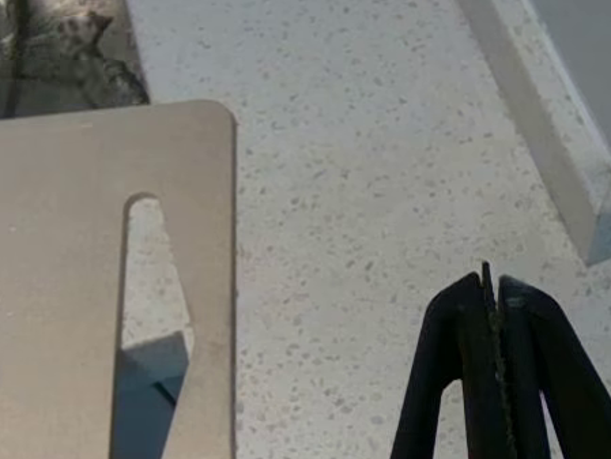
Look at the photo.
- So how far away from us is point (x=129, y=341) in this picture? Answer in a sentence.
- The range from the camera to point (x=129, y=341) is 374 millimetres.
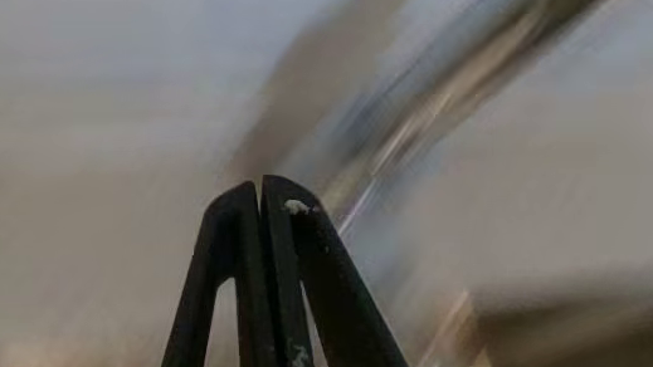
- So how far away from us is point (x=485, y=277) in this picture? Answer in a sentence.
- The range from the camera to point (x=485, y=277) is 446 millimetres.
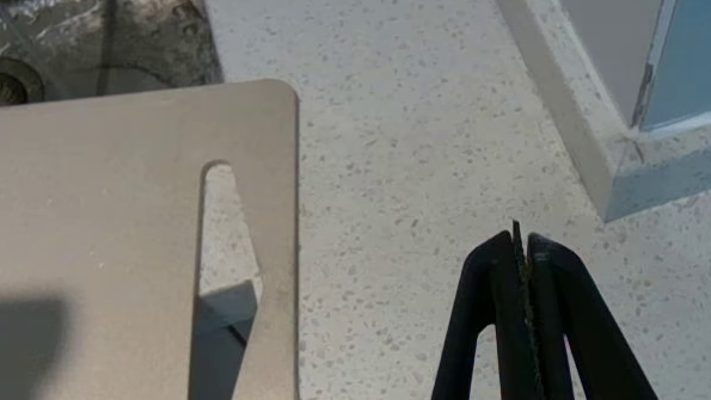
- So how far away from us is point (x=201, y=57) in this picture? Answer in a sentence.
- The range from the camera to point (x=201, y=57) is 748 millimetres.
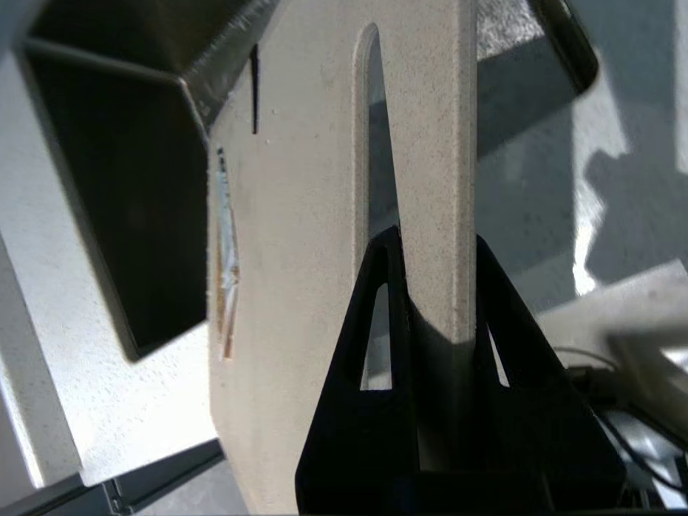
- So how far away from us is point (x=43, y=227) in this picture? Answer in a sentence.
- The range from the camera to point (x=43, y=227) is 583 millimetres.
